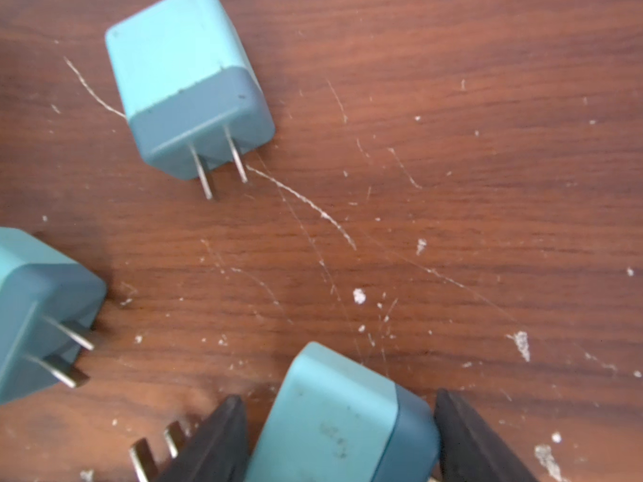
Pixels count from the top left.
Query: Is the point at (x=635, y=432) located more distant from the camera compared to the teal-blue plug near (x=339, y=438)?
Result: yes
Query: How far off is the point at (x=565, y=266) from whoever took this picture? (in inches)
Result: 4.5 in
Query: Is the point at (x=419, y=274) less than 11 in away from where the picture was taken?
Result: yes
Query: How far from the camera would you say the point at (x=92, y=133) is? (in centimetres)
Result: 14.3 cm
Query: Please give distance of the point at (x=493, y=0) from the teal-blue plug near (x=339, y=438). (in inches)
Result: 6.4 in
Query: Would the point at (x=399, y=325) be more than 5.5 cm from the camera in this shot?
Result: yes
